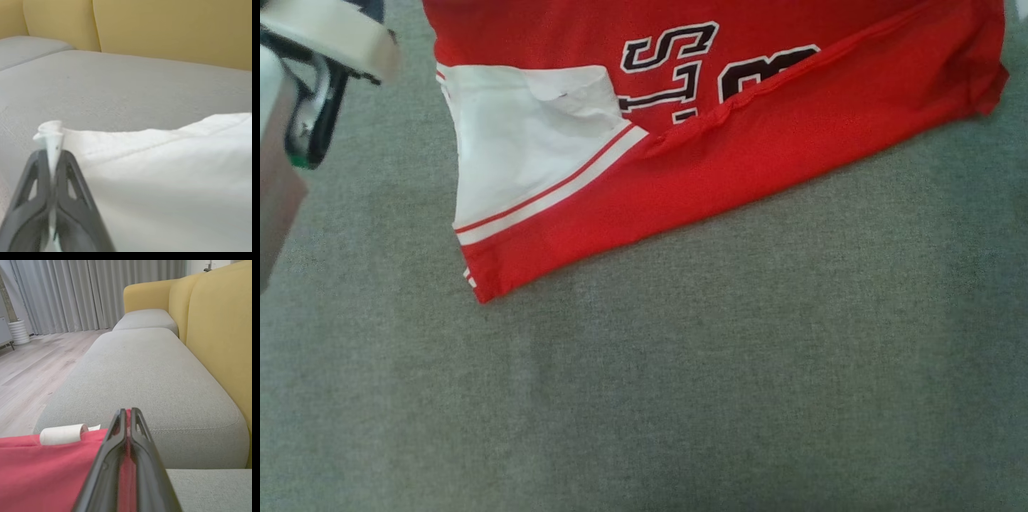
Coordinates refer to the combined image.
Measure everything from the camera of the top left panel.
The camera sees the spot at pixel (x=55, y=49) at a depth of 1549mm.
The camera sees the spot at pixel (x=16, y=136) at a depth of 682mm.
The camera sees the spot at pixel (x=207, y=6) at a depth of 898mm.
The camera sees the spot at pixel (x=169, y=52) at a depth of 1099mm.
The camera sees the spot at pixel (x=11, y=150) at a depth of 682mm.
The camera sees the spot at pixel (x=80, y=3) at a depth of 1510mm.
